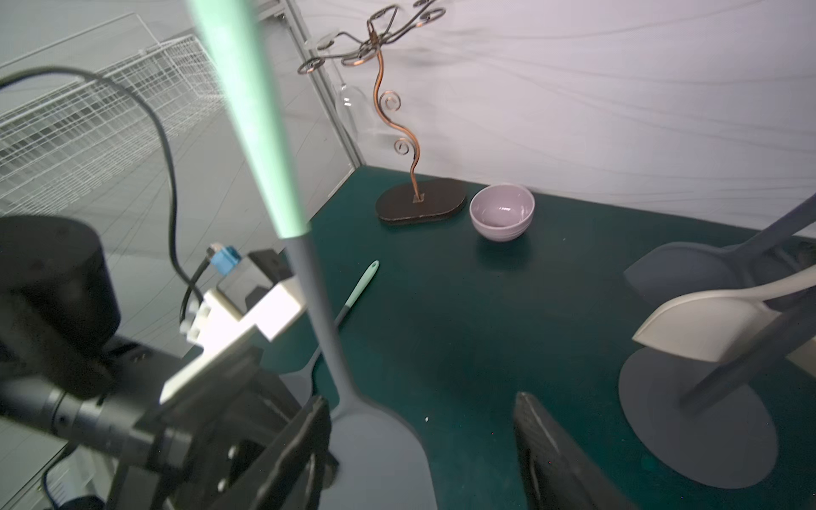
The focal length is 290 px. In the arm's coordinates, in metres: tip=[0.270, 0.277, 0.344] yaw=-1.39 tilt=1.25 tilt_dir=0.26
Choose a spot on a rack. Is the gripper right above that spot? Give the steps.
Rack: pixel (692, 423)
Where the gripper would land: below the image
Offset right in the image ~ 0.242 m
Offset up in the image ~ 0.069 m
Image right, in the arm's axes = (cos(yaw), sin(yaw)) = (cos(-1.39), sin(-1.39)) = (0.180, -0.984)
Image up, in the arm's axes = (-sin(yaw), cos(yaw)) = (0.984, 0.180)
Move = offset right * image right + offset up * image up = 0.242 * (0.180, -0.984) + 0.069 * (0.984, 0.180) = (0.111, -0.226) m
New position = tip + move = (0.270, 0.277) + (0.111, -0.226) = (0.381, 0.051) m
Length of the move = sqrt(0.111**2 + (-0.226)**2) = 0.252 m
Lined up (within 0.02 m)? 0.252 >= 0.02, so no
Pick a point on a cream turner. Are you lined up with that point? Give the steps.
Cream turner: pixel (706, 326)
Where the gripper would land: below the image
Offset right in the image ~ 0.220 m
Offset up in the image ~ 0.105 m
Image right, in the arm's axes = (cos(yaw), sin(yaw)) = (cos(-1.39), sin(-1.39)) = (0.180, -0.984)
Image up, in the arm's axes = (-sin(yaw), cos(yaw)) = (0.984, 0.180)
Move = offset right * image right + offset up * image up = 0.220 * (0.180, -0.984) + 0.105 * (0.984, 0.180) = (0.143, -0.198) m
New position = tip + move = (0.270, 0.277) + (0.143, -0.198) = (0.413, 0.079) m
Length of the move = sqrt(0.143**2 + (-0.198)**2) = 0.244 m
Lined up (within 0.02 m)? 0.244 >= 0.02, so no
